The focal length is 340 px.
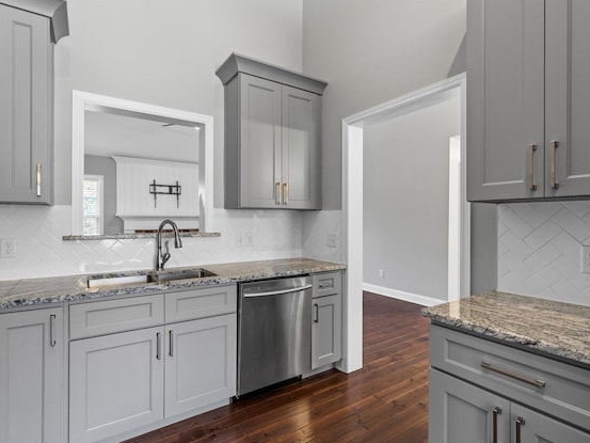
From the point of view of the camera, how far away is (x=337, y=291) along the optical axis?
2.86 meters

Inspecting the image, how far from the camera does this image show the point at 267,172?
9.42ft

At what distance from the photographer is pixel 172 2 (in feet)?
9.06

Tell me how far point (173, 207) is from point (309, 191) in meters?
4.91

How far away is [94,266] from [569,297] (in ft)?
9.33

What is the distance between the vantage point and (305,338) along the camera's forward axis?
2643 mm

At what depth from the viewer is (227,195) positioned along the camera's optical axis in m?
2.93

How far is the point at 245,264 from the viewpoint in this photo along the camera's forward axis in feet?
9.75

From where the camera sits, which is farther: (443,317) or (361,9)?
(361,9)

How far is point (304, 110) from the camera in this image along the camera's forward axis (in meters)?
3.07

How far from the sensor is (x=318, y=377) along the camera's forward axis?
2793mm

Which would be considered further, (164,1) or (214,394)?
(164,1)

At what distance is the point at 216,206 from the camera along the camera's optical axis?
2.95 m

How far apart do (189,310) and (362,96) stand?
2116 millimetres

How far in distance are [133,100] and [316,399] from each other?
2597 mm

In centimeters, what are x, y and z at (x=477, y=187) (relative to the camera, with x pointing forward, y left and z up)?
(164, -88, 16)

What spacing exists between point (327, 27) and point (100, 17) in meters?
1.89

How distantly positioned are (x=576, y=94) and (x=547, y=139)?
0.59 feet

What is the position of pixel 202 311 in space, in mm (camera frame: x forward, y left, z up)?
(2171, 594, -574)

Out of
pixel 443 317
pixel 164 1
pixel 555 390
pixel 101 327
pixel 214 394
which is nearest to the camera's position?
pixel 555 390

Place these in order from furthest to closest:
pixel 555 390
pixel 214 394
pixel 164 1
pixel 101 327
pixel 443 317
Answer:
pixel 164 1, pixel 214 394, pixel 101 327, pixel 443 317, pixel 555 390

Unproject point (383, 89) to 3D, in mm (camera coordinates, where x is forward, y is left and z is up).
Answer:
(2645, -686, 1025)
